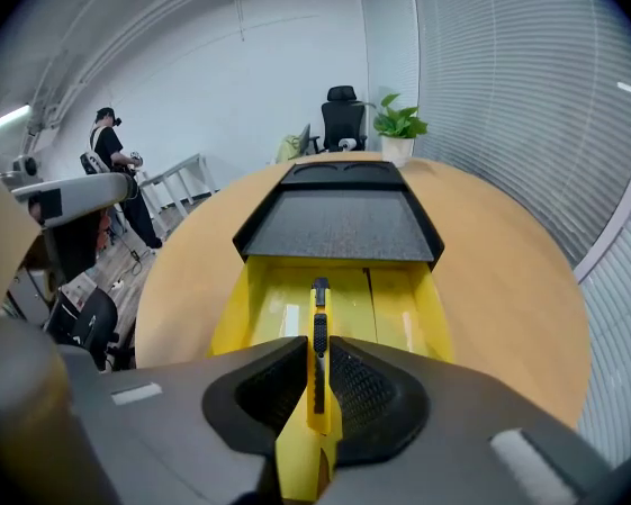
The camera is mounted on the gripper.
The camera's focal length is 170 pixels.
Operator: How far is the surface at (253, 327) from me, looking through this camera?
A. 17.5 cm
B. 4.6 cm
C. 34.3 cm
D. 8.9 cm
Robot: A. 17.5 cm
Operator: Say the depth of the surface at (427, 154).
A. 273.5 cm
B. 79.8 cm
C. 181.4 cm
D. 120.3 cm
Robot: B. 79.8 cm
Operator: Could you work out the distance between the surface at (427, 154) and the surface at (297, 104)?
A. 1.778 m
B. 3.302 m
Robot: A. 1.778 m
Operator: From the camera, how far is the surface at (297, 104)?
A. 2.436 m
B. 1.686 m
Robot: B. 1.686 m
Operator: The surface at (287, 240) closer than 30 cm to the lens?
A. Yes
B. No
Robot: A. Yes
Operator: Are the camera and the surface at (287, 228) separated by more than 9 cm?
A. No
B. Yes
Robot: B. Yes
